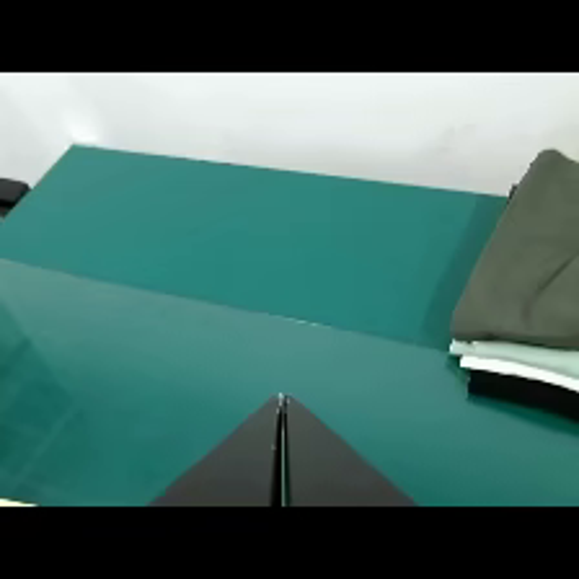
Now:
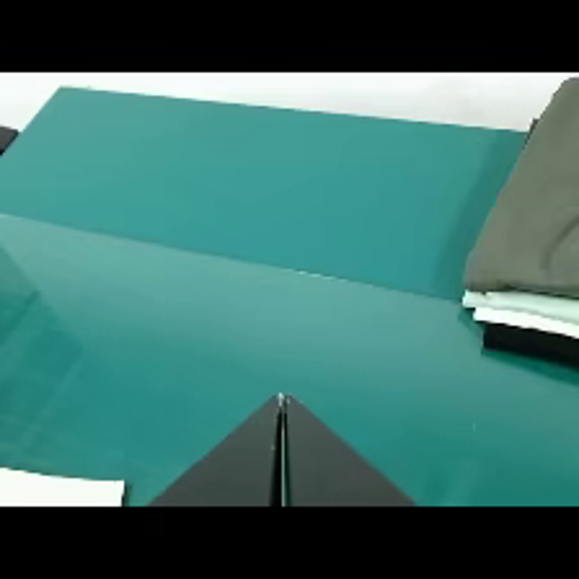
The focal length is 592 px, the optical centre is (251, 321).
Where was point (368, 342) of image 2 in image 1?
[360, 387]
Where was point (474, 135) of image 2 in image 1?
[458, 199]
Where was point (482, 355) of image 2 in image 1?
[466, 401]
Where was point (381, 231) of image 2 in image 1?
[372, 284]
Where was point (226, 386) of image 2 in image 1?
[224, 427]
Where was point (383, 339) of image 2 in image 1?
[375, 385]
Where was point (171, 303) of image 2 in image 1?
[173, 348]
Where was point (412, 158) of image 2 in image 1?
[401, 218]
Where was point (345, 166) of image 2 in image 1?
[338, 224]
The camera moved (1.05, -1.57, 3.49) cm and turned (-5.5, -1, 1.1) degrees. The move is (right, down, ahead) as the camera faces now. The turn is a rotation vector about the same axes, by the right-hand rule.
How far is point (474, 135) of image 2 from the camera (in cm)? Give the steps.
In image 1: (458, 199)
Lens distortion: small
Without the rotation = (458, 199) rotated by (5.5, 1, -1.1) degrees = (472, 133)
Disparity in x = 472 - 474 = -2 px, too small to triangulate
Depth by eye ≈ 79.1 cm
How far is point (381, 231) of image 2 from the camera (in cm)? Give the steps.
In image 1: (372, 284)
Lens distortion: small
Without the rotation = (372, 284) rotated by (5.5, 1, -1.1) degrees = (383, 224)
Disparity in y = 224 - 231 = -7 px, too small to triangulate
Depth by eye ≈ 72.4 cm
